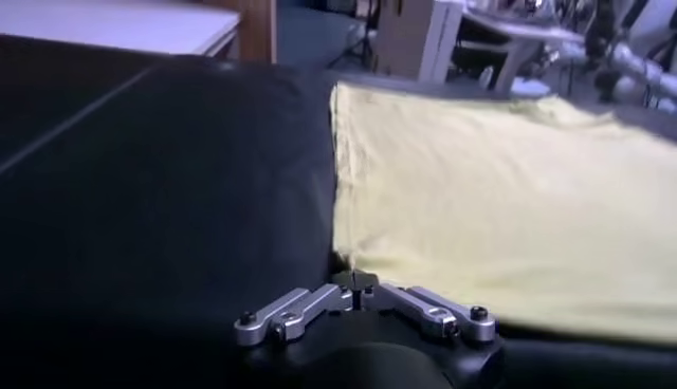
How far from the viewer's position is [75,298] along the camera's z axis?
253 millimetres

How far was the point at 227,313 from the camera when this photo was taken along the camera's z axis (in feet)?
0.857

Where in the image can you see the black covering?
[159,190]
